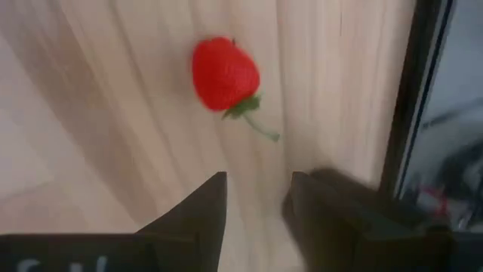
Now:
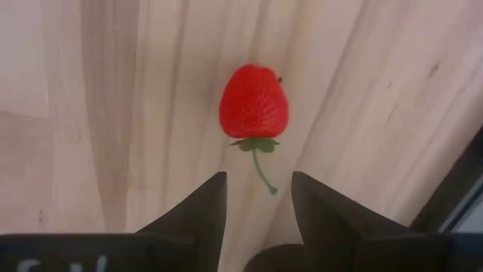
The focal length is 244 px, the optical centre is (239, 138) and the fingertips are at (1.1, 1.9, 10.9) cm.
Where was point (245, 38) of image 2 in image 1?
[185, 17]
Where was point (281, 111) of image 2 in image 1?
[249, 69]
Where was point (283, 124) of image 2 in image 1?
[256, 79]
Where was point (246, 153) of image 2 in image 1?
[237, 118]
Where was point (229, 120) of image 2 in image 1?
[209, 98]
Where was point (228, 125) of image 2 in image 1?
[211, 102]
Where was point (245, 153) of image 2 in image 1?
[237, 119]
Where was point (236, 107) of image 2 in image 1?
[210, 84]
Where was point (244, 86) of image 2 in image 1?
[208, 62]
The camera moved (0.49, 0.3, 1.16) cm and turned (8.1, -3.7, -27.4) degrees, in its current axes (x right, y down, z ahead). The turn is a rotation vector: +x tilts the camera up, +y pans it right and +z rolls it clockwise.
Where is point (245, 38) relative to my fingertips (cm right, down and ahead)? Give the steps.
Same point in image 1: (185, 17)
Lens distortion: small, but the shift is too small to rely on once the turn is undone
Estimated depth ≈ 13.7 cm
Right of the camera = (x - centre x) * depth / focal length = (245 - 239) * 13.7 / 244 = 0.3 cm
Down from the camera = (y - centre y) * depth / focal length = (38 - 138) * 13.7 / 244 = -5.6 cm
Offset = (right, down, depth) - fingertips = (0.3, -5.6, 13.7) - (1.1, 1.9, 10.9) = (-0.8, -7.5, 2.8) cm
Between the fingers? no
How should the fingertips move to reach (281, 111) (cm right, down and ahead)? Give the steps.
Same point in image 1: (249, 69)
Lens distortion: small
Without the rotation = (249, 69) rotated by (-8.1, 3.7, 27.4) degrees = (286, 119)
Disparity in y = 119 - 111 = 8 px, too small to triangulate
Estimated depth ≈ 12.9 cm
Right of the camera = (x - centre x) * depth / focal length = (281 - 239) * 12.9 / 244 = 2.2 cm
Down from the camera = (y - centre y) * depth / focal length = (111 - 138) * 12.9 / 244 = -1.4 cm
Offset = (right, down, depth) - fingertips = (2.2, -1.4, 12.9) - (1.1, 1.9, 10.9) = (1.1, -3.3, 2.0) cm
Between the fingers? no
